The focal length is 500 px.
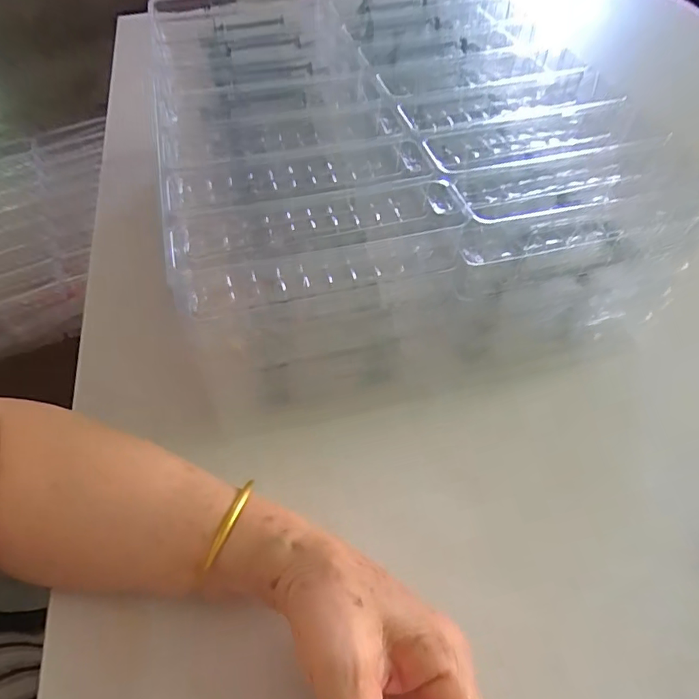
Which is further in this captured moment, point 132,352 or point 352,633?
point 132,352

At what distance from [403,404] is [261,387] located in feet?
0.358

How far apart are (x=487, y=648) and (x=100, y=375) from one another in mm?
459

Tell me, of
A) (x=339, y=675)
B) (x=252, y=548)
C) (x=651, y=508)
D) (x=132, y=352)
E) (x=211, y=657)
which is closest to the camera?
(x=339, y=675)

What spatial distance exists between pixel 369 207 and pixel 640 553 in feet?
0.916

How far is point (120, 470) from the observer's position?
28.8cm

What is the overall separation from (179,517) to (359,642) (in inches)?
4.70

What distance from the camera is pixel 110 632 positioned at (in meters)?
0.292

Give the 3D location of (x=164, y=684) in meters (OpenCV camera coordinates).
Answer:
(-0.106, 0.191, 0.280)

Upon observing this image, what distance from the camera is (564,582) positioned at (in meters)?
0.310

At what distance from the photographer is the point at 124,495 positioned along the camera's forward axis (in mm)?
279

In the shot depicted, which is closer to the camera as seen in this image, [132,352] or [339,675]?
[339,675]

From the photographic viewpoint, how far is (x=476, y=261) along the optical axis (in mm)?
306

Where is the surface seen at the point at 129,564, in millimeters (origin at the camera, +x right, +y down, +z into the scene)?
(-126, 123, 281)

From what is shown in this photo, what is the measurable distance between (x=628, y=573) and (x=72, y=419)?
1.177 ft

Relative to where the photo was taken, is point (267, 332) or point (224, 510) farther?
point (267, 332)

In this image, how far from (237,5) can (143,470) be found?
49.9 cm

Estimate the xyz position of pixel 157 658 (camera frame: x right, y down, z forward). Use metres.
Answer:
(-0.112, 0.180, 0.286)

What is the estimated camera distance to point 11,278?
0.703 meters

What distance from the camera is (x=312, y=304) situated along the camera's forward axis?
0.300 metres

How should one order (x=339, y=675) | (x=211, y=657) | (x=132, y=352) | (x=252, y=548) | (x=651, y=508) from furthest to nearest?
1. (x=132, y=352)
2. (x=651, y=508)
3. (x=211, y=657)
4. (x=252, y=548)
5. (x=339, y=675)

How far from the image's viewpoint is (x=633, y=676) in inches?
10.94

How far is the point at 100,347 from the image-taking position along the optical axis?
1.719ft
